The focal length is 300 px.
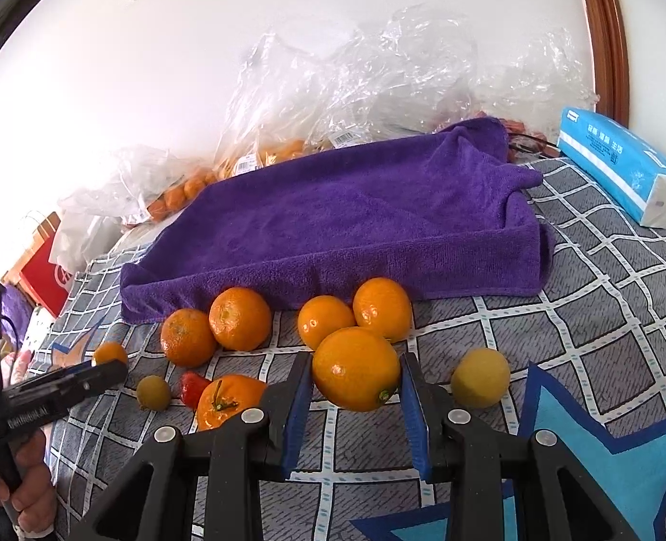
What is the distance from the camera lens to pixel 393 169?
308mm

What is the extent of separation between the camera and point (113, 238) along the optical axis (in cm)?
53.8

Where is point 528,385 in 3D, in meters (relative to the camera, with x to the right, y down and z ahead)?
(0.091, 0.053, 0.108)

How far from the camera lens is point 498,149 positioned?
0.887 feet

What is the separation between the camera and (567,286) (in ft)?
0.448

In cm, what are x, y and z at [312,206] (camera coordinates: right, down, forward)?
(-2.1, -6.5, 29.5)

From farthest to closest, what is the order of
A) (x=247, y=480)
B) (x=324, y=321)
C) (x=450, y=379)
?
1. (x=324, y=321)
2. (x=450, y=379)
3. (x=247, y=480)

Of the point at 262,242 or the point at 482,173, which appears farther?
the point at 262,242

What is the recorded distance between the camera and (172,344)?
0.541ft

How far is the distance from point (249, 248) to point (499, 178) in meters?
0.218

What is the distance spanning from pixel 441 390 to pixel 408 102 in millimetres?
330

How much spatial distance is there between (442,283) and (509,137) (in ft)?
0.851

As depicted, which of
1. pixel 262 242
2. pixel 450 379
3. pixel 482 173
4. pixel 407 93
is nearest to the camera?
pixel 450 379

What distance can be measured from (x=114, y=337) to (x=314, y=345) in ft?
0.722

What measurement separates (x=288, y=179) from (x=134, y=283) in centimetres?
20.9

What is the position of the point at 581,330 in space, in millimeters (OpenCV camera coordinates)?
(130, 30, 112)

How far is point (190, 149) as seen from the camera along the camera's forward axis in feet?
1.664

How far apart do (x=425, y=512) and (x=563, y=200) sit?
0.853 ft

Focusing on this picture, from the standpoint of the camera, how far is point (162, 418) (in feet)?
0.488

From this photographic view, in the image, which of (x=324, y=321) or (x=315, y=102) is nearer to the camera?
(x=324, y=321)

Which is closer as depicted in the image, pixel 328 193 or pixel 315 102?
pixel 328 193

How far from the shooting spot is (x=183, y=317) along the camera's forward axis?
6.88 inches

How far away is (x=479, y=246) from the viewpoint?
0.145 metres
